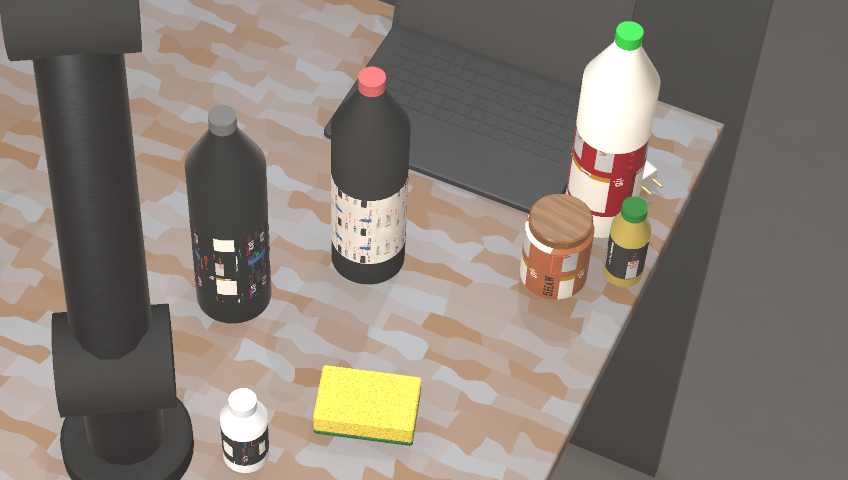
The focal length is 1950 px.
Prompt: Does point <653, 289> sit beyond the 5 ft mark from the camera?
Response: Yes.

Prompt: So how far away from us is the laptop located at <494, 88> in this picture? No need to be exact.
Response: 8 ft.

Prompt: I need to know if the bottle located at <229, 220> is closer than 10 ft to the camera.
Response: Yes.

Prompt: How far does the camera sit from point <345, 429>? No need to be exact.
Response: 7 ft.

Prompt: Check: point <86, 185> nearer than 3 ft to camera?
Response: No.

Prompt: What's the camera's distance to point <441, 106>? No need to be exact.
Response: 8 ft.

